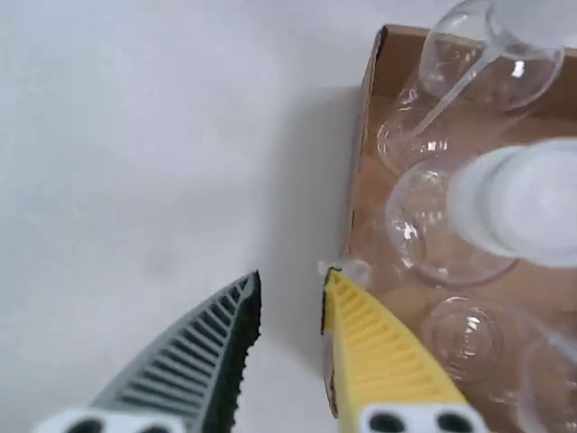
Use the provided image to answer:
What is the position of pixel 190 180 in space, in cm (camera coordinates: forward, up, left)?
(21.4, 1.9, 5.2)

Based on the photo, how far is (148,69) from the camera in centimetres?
22.6

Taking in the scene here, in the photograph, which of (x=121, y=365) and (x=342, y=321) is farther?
(x=121, y=365)

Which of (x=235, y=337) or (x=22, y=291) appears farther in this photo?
(x=22, y=291)

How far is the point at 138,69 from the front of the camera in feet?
0.740

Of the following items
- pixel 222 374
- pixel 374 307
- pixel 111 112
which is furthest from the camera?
pixel 111 112

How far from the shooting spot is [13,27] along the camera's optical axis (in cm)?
22.9

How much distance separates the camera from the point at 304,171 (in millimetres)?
216

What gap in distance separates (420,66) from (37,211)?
0.664 ft

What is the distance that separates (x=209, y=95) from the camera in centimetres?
22.4

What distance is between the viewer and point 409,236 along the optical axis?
20.8 centimetres

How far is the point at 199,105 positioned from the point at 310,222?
0.289 feet

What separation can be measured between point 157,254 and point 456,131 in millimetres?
168

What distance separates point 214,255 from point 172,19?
0.137 metres

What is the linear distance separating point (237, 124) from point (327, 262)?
0.089 metres

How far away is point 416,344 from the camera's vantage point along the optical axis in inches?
3.86

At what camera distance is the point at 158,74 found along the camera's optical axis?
0.225 m

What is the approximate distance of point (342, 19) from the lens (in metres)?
0.235

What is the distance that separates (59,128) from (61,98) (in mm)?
17

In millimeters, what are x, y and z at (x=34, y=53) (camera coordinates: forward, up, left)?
(226, 91, 142)

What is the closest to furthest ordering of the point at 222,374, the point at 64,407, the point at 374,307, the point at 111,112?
1. the point at 222,374
2. the point at 374,307
3. the point at 64,407
4. the point at 111,112

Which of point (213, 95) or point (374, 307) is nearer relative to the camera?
point (374, 307)

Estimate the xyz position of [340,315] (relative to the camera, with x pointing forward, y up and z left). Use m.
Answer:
(0.110, -0.027, -0.014)
